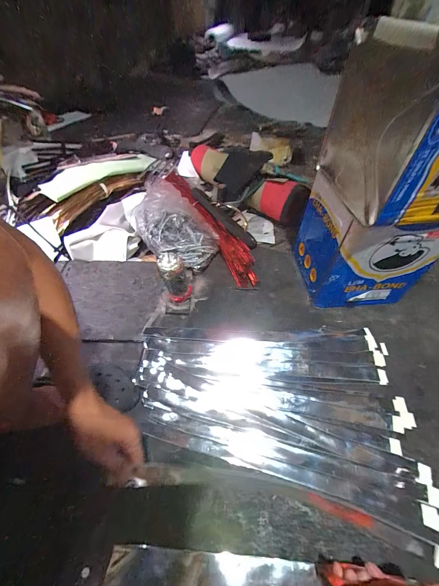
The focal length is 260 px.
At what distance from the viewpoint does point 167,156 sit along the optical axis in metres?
1.149

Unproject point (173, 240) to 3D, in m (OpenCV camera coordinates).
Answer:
(-0.127, -0.146, 0.709)

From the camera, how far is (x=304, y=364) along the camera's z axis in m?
0.563

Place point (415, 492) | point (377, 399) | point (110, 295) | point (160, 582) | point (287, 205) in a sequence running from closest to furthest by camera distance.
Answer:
point (160, 582) < point (415, 492) < point (377, 399) < point (110, 295) < point (287, 205)

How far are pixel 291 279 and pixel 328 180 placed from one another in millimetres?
250

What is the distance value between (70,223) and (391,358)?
0.919 m

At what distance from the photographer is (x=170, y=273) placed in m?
0.518

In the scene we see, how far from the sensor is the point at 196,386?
0.534m

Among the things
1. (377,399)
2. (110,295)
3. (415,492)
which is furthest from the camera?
(110,295)

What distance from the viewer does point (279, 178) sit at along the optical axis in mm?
821

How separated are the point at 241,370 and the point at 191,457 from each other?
0.609 ft

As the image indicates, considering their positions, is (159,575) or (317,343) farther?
(317,343)

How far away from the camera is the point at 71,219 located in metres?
0.767

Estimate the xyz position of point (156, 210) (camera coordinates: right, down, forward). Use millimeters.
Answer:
(-178, -232, 722)

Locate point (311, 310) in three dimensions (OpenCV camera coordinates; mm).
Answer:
(228, 45, 638)

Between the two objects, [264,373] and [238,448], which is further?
[264,373]

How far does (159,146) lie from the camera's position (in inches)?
48.68

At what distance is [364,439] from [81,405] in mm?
492

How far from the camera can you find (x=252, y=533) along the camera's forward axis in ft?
1.327

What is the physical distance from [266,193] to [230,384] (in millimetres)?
632

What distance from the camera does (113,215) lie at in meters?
0.768

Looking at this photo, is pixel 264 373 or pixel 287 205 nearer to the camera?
pixel 264 373

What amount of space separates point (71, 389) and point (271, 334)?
0.415 metres
